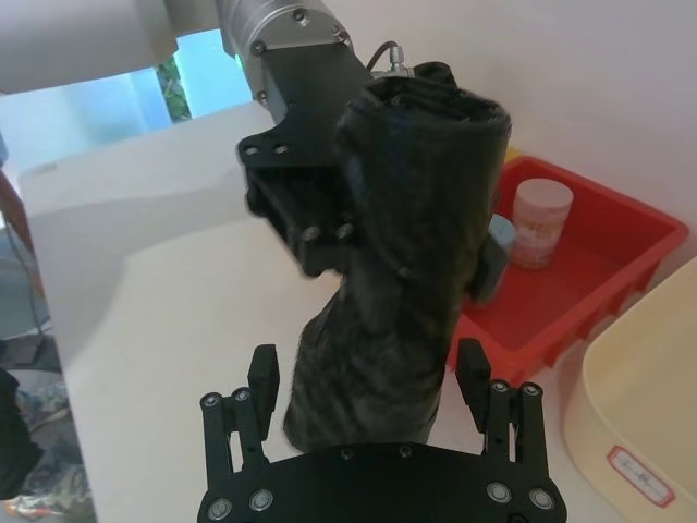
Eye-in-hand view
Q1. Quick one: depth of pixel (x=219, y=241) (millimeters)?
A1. 505 millimeters

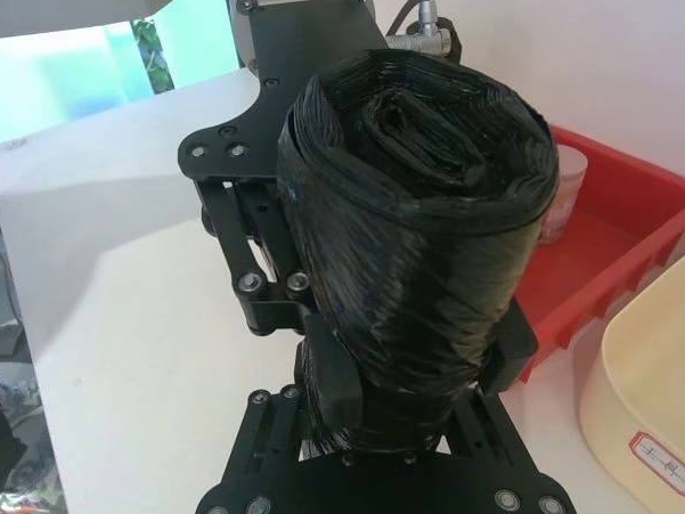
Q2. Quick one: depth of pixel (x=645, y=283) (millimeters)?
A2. 357 millimeters

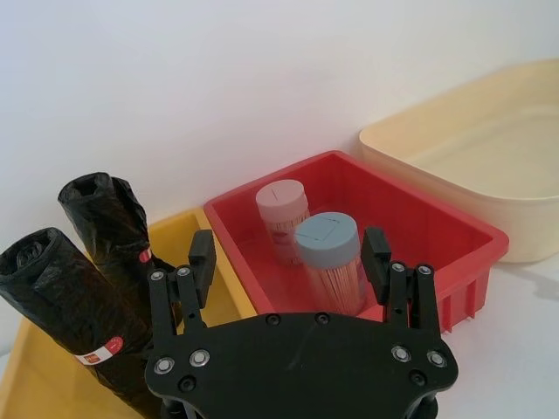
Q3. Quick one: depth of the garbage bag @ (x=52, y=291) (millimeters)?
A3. 181 millimeters

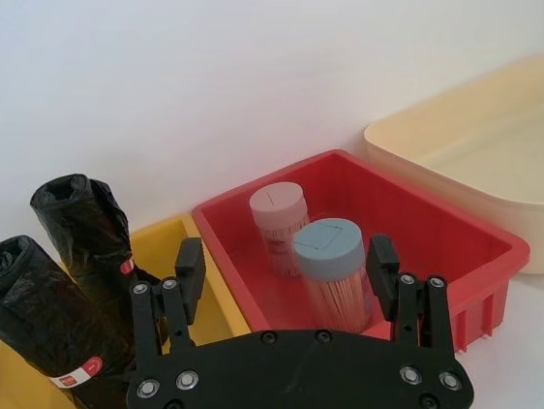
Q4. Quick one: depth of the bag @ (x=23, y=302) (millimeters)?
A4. 180 millimeters

